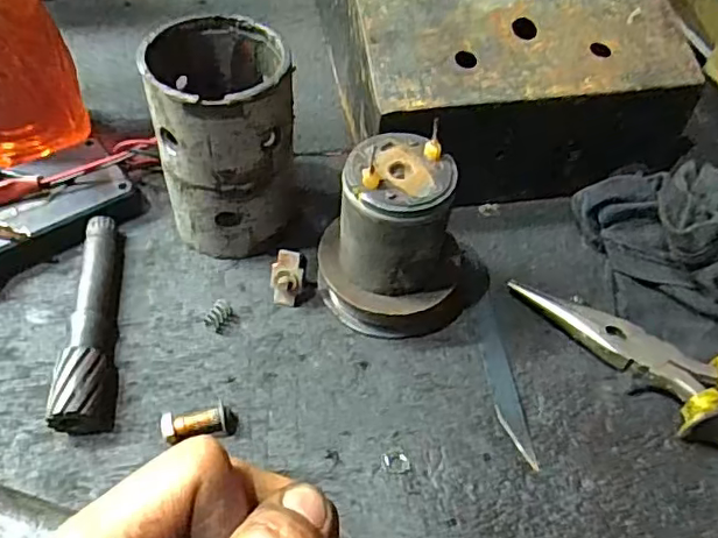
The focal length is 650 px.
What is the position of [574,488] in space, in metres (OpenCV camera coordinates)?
(0.094, 0.096, 0.287)

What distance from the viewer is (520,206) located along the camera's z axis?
1.288 feet

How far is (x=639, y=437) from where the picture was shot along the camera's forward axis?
30.3 cm

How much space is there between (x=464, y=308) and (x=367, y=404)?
0.248 ft

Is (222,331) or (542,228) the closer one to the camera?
(222,331)

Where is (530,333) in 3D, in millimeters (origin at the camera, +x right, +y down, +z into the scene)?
(89, 33, 338)

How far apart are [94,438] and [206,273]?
0.100m

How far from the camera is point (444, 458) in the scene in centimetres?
29.3

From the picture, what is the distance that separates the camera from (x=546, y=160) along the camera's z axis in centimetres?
37.4

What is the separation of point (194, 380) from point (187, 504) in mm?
137

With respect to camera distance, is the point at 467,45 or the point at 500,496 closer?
the point at 500,496

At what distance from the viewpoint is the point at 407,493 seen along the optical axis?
0.282m

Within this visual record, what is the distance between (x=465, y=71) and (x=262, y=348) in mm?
177

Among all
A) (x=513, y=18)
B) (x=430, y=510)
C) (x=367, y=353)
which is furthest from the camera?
(x=513, y=18)

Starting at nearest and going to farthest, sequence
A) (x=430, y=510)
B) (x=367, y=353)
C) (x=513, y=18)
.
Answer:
(x=430, y=510), (x=367, y=353), (x=513, y=18)

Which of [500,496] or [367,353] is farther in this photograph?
[367,353]

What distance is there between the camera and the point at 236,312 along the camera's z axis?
13.19 inches

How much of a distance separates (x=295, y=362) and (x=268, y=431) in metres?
0.037

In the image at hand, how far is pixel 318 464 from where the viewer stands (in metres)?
0.289

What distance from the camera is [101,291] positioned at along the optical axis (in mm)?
325

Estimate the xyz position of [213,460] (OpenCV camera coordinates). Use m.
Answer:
(-0.041, 0.054, 0.185)

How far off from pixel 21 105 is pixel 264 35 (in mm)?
150

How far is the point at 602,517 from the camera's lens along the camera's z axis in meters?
0.278
